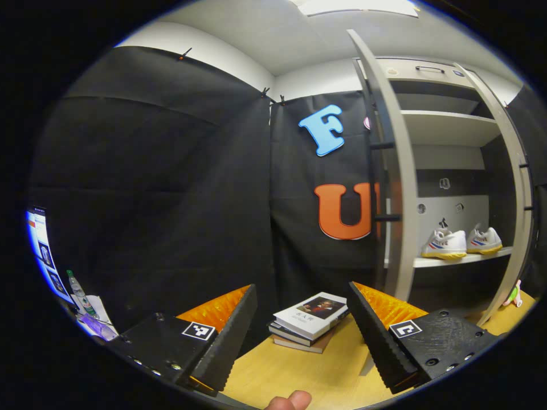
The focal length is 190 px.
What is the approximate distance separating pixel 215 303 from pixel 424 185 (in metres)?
0.707

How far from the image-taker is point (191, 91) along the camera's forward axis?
1.838 ft

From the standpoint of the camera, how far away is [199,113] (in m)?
0.612

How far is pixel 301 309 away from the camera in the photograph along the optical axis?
20.37 inches

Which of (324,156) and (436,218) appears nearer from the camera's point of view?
(436,218)

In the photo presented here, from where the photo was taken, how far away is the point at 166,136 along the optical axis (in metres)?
0.526

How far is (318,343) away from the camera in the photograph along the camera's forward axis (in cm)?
38.0

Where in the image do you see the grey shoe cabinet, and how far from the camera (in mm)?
(443,127), 319 mm

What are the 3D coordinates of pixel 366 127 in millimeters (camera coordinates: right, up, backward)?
(432, 435, -721)

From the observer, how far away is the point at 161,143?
51.6 centimetres

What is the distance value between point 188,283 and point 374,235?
2.516 feet

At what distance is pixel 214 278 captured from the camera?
0.642m

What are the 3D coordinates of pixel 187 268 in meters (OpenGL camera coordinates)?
(-0.322, -0.255, -0.575)

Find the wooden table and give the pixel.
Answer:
(296, 369)

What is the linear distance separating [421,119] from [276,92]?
153.4 cm

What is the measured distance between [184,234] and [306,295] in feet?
2.259

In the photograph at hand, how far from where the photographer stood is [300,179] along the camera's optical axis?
2.865 feet

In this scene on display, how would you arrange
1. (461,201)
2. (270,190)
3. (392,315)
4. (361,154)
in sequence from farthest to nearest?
(270,190) → (361,154) → (461,201) → (392,315)
